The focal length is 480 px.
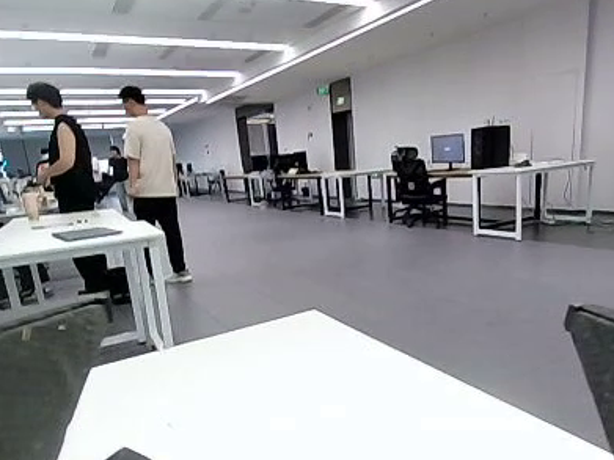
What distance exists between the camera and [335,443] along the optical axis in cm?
45.1

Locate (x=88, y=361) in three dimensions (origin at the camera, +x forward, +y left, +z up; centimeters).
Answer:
(9.1, 4.1, -2.5)

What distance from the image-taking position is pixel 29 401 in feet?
0.241

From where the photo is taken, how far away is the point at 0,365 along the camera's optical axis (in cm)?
6.8

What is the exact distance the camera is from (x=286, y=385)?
58.6 cm

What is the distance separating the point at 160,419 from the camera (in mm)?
535

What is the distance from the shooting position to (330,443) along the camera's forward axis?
45.2cm

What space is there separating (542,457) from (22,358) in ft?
1.465

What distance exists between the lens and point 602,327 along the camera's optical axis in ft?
0.256

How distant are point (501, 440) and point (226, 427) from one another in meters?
0.284

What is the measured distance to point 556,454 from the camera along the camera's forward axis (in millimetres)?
392

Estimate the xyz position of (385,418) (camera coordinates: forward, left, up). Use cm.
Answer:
(48.5, -8.4, -20.1)

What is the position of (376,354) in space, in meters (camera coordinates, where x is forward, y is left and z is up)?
(0.649, -0.097, -0.175)

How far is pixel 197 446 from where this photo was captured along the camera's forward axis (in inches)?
18.73
